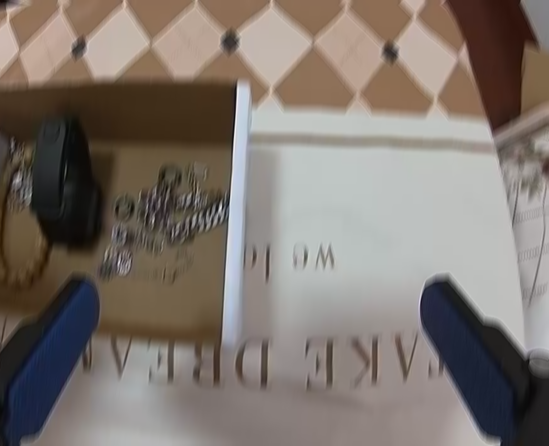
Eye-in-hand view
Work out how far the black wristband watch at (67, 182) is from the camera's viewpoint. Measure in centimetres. 18.7 centimeters
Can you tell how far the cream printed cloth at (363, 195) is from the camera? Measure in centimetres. 23.9 centimeters
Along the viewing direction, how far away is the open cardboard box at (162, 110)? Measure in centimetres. 19.8 centimeters
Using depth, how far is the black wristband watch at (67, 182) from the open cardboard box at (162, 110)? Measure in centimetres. 6.6 centimeters
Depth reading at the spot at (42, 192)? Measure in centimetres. 17.9 centimeters
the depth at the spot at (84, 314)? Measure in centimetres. 9.9 centimeters
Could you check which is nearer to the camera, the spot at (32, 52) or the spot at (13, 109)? the spot at (13, 109)
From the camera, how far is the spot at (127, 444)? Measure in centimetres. 19.7 centimeters
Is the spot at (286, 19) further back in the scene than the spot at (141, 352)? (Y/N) Y
